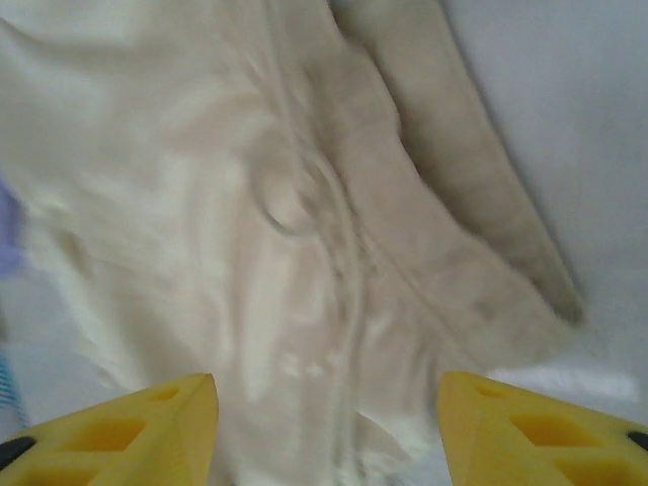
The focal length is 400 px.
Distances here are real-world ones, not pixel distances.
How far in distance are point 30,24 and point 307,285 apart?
314 millimetres

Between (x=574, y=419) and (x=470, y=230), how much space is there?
0.350 feet

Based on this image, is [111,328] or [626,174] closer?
[626,174]

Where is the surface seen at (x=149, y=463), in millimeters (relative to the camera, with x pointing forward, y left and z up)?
(61, 26, -34)

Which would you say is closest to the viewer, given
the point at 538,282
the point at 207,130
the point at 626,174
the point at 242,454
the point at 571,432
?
the point at 571,432

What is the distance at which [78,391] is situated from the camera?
18.56 inches

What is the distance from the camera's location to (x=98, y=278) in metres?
0.364

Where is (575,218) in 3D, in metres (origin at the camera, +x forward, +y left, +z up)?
(0.143, -0.093, 0.010)

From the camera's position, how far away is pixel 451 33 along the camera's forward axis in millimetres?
150

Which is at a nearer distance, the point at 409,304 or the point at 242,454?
the point at 409,304

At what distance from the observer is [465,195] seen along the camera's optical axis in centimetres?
16.3

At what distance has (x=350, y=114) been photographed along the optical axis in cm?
18.2

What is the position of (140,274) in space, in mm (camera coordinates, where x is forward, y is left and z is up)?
(320, 145, -25)

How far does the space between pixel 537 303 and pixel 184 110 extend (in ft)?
0.711

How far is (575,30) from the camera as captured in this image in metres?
0.130

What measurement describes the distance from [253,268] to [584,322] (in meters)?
0.170

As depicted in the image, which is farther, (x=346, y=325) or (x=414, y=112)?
(x=346, y=325)

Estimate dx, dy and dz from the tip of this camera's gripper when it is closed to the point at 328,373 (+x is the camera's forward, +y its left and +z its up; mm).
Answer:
(139, -4, -40)

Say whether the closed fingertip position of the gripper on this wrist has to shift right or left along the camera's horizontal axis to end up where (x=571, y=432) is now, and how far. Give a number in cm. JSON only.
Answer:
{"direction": "right", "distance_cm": 4.1}

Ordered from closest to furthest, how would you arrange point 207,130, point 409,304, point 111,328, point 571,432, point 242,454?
point 571,432
point 409,304
point 207,130
point 242,454
point 111,328

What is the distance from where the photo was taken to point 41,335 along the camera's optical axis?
1.622ft

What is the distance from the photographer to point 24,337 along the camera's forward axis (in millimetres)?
533

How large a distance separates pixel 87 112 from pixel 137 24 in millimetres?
93

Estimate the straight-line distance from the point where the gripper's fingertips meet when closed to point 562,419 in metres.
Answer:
0.048

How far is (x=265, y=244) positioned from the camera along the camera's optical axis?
233 millimetres

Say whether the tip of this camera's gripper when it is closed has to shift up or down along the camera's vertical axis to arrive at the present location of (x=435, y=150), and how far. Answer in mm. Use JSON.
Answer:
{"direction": "up", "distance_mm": 74}

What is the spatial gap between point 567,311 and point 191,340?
24.9cm
